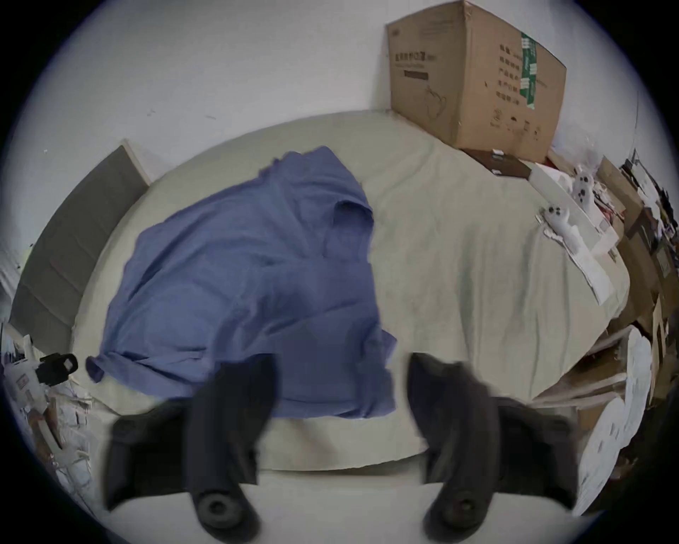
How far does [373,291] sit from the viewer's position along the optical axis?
8.65 inches

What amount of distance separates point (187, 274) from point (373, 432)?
0.340 meters

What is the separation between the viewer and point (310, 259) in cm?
25.4

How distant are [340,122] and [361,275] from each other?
0.739 metres

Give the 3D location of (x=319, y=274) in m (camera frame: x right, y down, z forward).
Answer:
(-0.023, 0.002, 0.235)

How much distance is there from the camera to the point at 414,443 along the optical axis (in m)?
0.137

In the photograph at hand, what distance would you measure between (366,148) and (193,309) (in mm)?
521

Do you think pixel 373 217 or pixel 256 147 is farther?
pixel 256 147

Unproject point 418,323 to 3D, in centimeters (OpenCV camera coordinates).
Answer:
(8.7, 5.6, 20.6)

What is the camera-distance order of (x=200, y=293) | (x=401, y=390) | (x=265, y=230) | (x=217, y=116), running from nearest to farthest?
(x=401, y=390)
(x=200, y=293)
(x=265, y=230)
(x=217, y=116)

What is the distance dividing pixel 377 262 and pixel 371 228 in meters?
0.058

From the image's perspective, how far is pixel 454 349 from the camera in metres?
0.184

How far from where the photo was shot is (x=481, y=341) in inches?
7.16

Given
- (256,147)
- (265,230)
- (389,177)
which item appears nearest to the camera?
(265,230)

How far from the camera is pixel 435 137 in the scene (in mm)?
517

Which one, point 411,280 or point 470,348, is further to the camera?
point 411,280

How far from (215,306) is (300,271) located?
128mm

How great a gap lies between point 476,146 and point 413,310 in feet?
2.011

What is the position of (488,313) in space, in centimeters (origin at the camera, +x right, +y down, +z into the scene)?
(18.2, 5.0, 19.8)

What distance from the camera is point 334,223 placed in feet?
0.965

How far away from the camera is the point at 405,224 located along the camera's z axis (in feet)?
0.952

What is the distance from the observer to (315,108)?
77.6 centimetres

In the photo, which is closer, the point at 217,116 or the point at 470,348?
the point at 470,348
